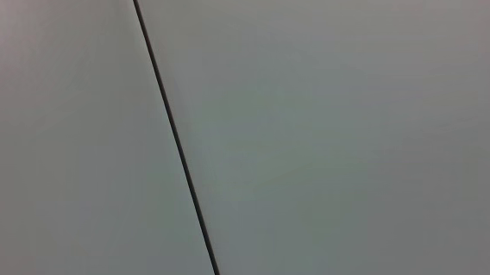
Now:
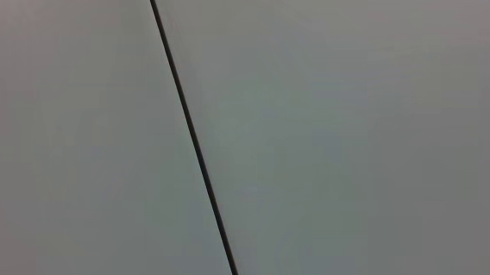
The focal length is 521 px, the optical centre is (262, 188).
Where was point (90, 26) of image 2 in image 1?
[103, 97]
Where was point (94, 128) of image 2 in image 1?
[106, 187]
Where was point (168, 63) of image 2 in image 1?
[171, 129]
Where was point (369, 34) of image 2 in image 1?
[347, 107]
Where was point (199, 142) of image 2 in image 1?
[198, 199]
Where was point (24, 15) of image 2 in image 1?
[45, 87]
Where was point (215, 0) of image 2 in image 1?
[213, 75]
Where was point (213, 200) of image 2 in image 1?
[210, 251]
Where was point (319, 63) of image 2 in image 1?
[304, 131]
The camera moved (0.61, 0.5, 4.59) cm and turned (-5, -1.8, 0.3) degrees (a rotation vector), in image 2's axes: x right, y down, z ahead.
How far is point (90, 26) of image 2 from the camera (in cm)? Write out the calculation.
In image 1: (103, 97)
Lens distortion: small
Without the rotation = (103, 97) rotated by (5, 1.8, -0.3) degrees = (117, 51)
Shift in x = 117 - 90 = 27 px
Pixels from centre = 117 - 262 = -145 px
Depth = (focal length * move right - pixels from centre * move ahead) / shift = (521 * 0.61 - (-145) * 4.59) / 27 = (317.81 - (-665.55)) / 27 = 983.36 / 27 = 36.4 cm
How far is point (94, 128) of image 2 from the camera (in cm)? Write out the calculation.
In image 1: (106, 187)
Lens distortion: small
Without the rotation = (106, 187) rotated by (5, 1.8, -0.3) degrees = (123, 142)
Shift in x = 123 - 94 = 29 px
Pixels from centre = 123 - 262 = -139 px
Depth = (focal length * move right - pixels from centre * move ahead) / shift = (521 * 0.61 - (-139) * 4.59) / 29 = (317.81 - (-638.01)) / 29 = 955.82 / 29 = 33.0 cm
